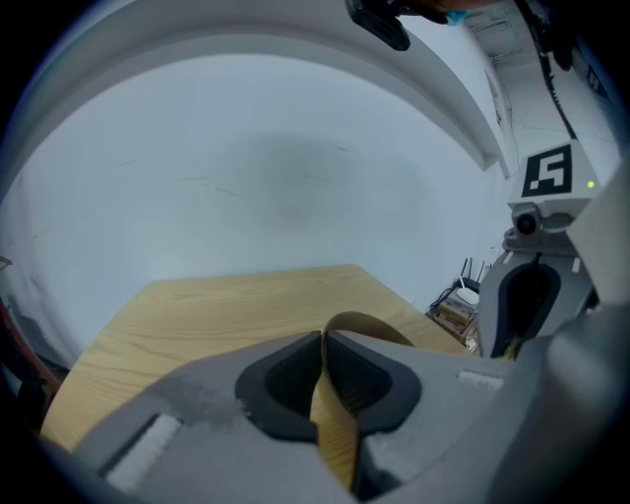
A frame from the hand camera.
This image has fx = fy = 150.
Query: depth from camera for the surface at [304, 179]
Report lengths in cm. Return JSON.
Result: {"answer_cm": 33.4}
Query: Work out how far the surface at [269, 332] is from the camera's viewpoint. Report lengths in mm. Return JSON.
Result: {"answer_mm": 196}
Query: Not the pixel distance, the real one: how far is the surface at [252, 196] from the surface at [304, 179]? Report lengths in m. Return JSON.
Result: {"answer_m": 0.128}
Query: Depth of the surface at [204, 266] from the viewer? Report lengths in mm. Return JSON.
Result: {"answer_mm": 313}
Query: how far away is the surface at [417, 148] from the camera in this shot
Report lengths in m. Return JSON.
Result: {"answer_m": 0.407}
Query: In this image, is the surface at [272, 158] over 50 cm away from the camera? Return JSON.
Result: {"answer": false}
